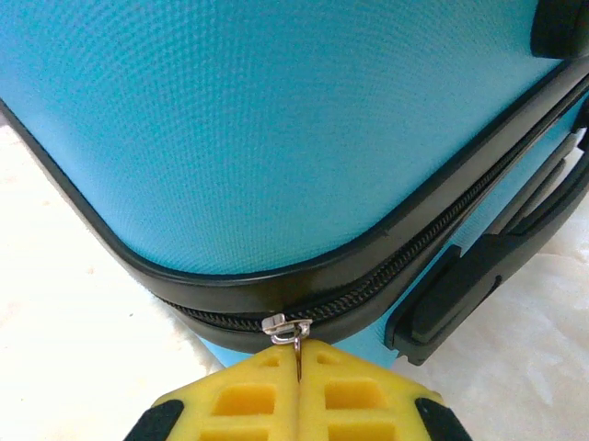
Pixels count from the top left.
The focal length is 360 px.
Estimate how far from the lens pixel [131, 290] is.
243 mm
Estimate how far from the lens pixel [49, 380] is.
204 mm
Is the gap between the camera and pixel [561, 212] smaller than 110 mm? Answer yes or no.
no
